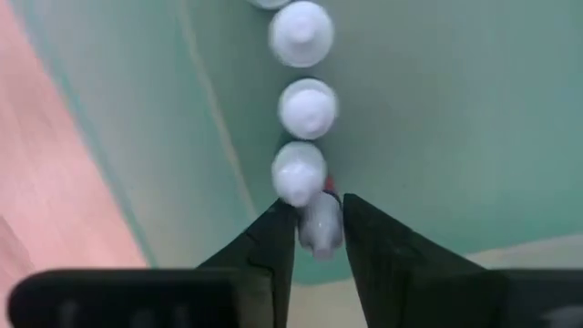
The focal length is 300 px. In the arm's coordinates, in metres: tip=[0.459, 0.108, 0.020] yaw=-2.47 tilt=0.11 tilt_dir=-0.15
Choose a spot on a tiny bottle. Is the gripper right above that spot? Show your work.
Tiny bottle: at (321, 233)
Going straight down, the gripper lands at: (318, 214)
Offset right in the picture ~ 0.001 m
Offset up in the picture ~ -0.002 m
Picture right, in the arm's axes = (cos(yaw), sin(yaw)) = (cos(-2.47), sin(-2.47)) = (-0.783, -0.622)
Picture up, in the arm's axes = (-sin(yaw), cos(yaw)) = (0.622, -0.783)
Move = offset right * picture right + offset up * picture up = 0.001 * (-0.783, -0.622) + (-0.002) * (0.622, -0.783) = (-0.002, 0.001) m
Goal = tip + move = (0.459, 0.108) + (-0.002, 0.001) = (0.457, 0.109) m
Length of the move = sqrt((-0.002)**2 + 0.001**2) = 0.002 m
Lined up (within 0.02 m)? 0.002 < 0.02, so yes
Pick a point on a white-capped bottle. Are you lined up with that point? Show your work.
White-capped bottle: at (298, 165)
Going straight down, the gripper lands at: (318, 214)
Offset right in the picture ~ -0.008 m
Offset up in the picture ~ 0.020 m
Picture right, in the arm's axes = (cos(yaw), sin(yaw)) = (cos(-2.47), sin(-2.47)) = (-0.783, -0.622)
Picture up, in the arm's axes = (-sin(yaw), cos(yaw)) = (0.622, -0.783)
Move = offset right * picture right + offset up * picture up = -0.008 * (-0.783, -0.622) + 0.020 * (0.622, -0.783) = (0.019, -0.011) m
Goal = tip + move = (0.459, 0.108) + (0.019, -0.011) = (0.478, 0.097) m
Length of the move = sqrt(0.019**2 + (-0.011)**2) = 0.022 m
Lined up (within 0.02 m)? 0.022 >= 0.02, so no
